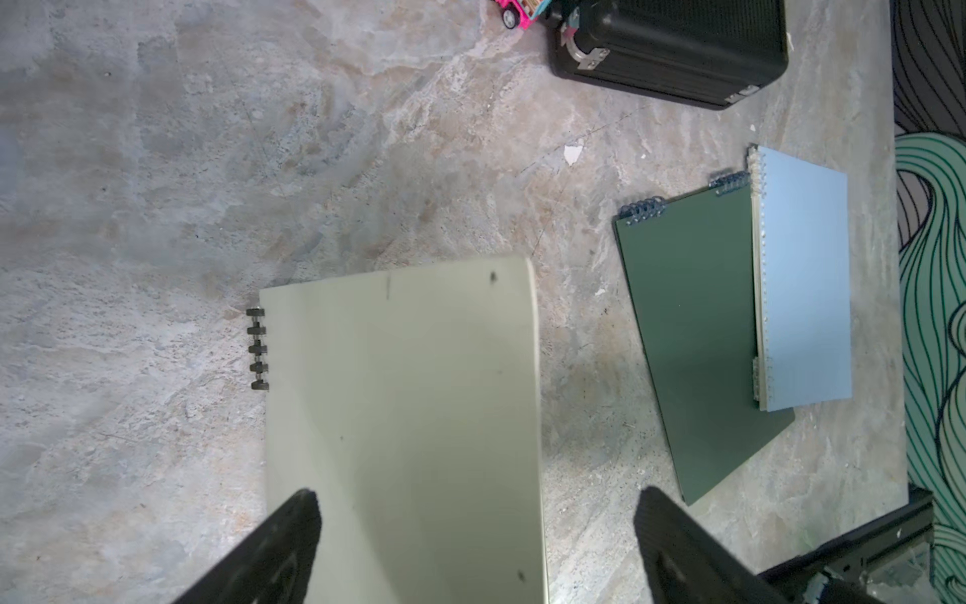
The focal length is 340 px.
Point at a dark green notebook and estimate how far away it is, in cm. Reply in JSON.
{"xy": [686, 250], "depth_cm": 32.8}
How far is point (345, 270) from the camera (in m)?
0.22
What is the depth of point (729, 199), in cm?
34.7
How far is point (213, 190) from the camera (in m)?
0.20
